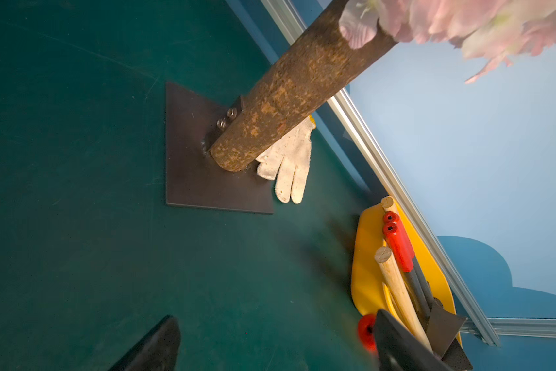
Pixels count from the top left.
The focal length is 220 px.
distance gripper fingertips→the yellow storage box seen at [365, 250] in cm? No need to be exact.

Around 32 cm

With a tolerance of 4 cm, is the gripper pointed at the dark plate seen at [195, 182]?

No

How far into the scene is the dark plate seen at [195, 182], counting from the camera in cm? No need to be exact.

Around 24 cm

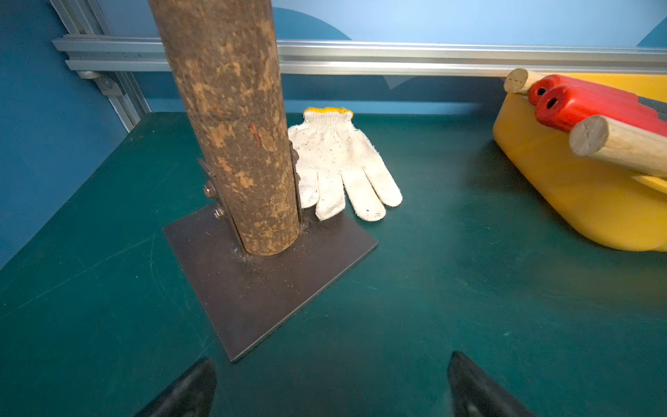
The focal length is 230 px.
distance gripper fingertips→the rusty-brown tree trunk seen at [231, 126] in cm? No need to be exact.

Around 11 cm

